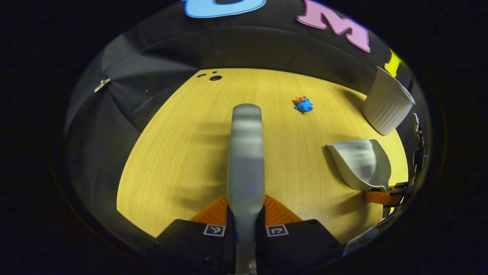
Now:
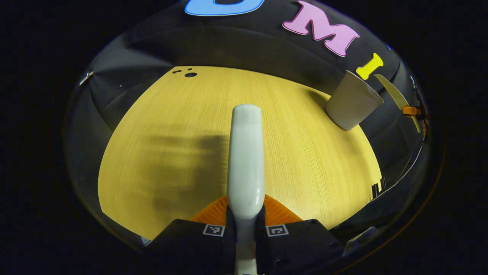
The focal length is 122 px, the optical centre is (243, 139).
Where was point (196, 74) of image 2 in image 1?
[221, 77]
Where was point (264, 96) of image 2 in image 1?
[295, 96]
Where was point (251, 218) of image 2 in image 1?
on the gripper
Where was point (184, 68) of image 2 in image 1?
[209, 71]
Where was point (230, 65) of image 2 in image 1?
[257, 66]
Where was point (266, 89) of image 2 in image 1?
[296, 89]
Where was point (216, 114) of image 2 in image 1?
hidden
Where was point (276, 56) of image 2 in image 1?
[303, 54]
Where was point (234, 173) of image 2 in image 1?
moved
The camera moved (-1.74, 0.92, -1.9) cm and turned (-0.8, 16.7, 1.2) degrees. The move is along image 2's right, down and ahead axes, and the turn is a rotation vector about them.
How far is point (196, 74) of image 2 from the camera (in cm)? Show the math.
Match in image 1: (221, 77)
Lens distortion: too large to triangulate
Depth by eye ≈ 40.6 cm
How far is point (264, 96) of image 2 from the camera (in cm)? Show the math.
Match in image 1: (295, 96)
Lens distortion: too large to triangulate
Depth by eye ≈ 38.9 cm
